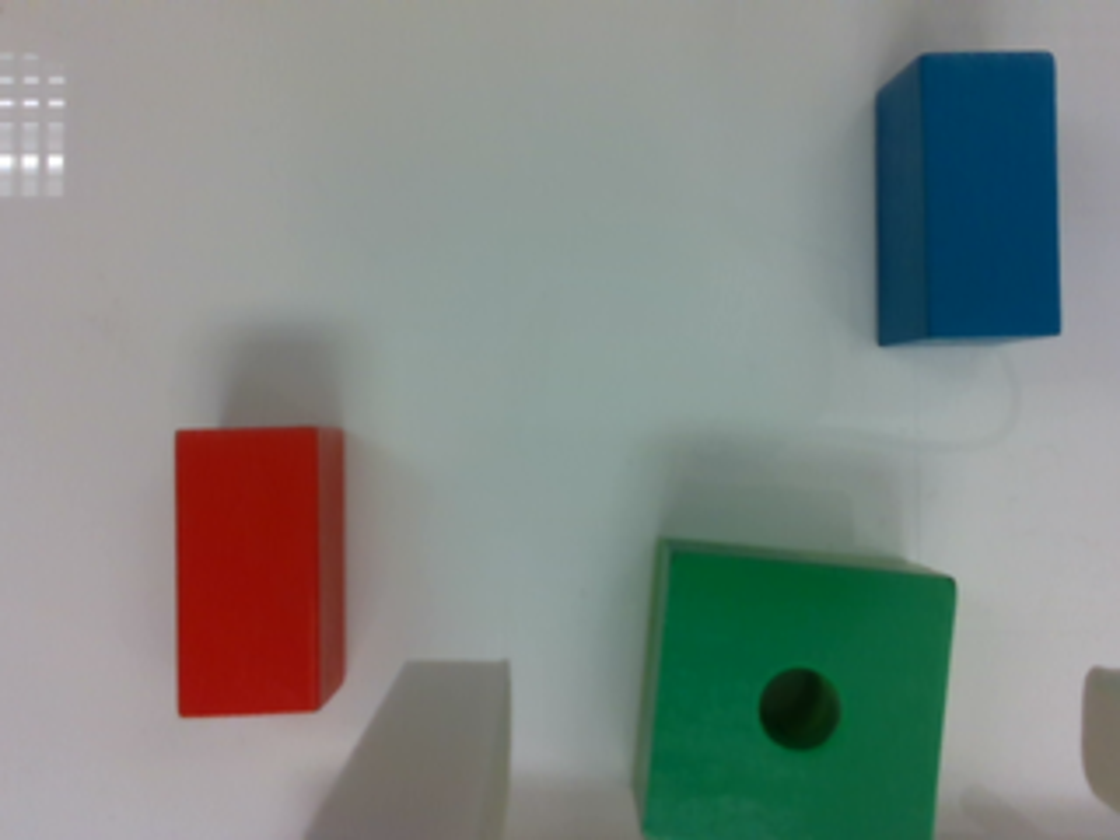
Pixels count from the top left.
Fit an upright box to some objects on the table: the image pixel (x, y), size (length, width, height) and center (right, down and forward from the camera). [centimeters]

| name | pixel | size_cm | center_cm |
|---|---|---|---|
| red block | [257, 512] | [5.8, 3.1, 3.0] | [-6.3, 3.1, 23.6] |
| blue block | [964, 141] | [5.9, 3.1, 2.8] | [8.8, -4.7, 24.0] |

